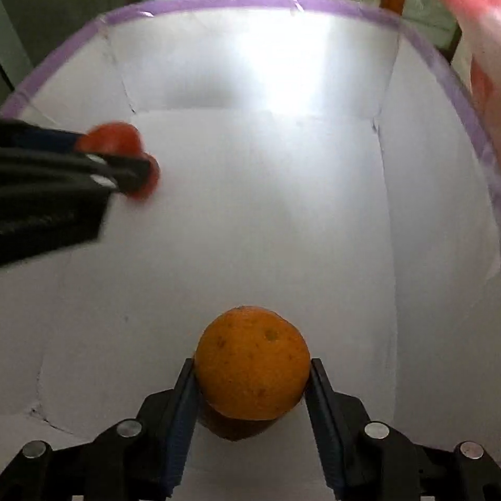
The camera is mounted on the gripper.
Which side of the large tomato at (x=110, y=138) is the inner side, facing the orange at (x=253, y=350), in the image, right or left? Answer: right
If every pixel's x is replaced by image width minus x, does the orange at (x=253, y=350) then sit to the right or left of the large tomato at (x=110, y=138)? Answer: left
